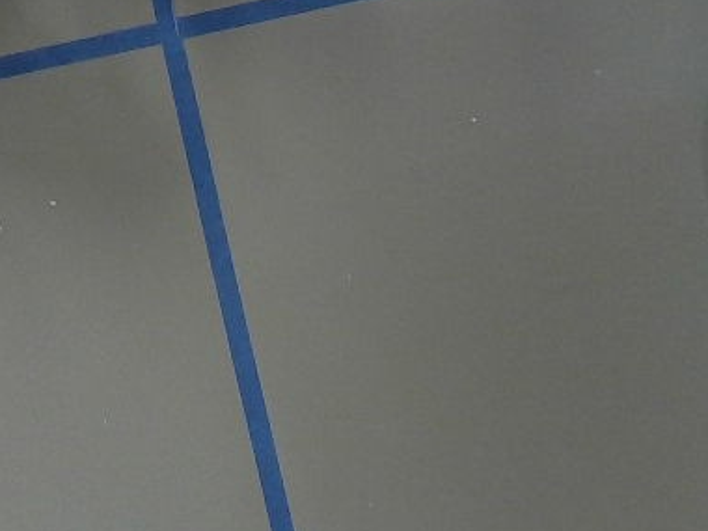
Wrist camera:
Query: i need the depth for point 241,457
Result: 38.7 cm
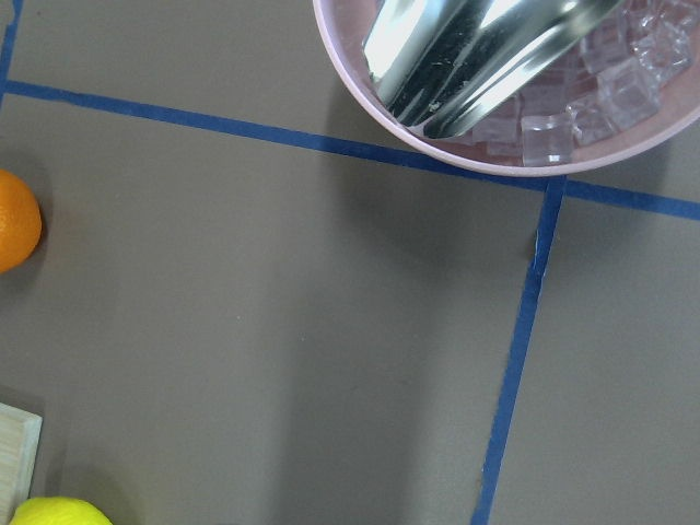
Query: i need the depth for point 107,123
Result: 36.2 cm
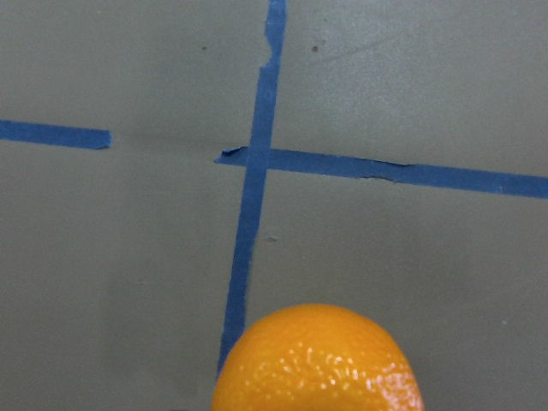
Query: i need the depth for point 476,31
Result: 19.3 cm
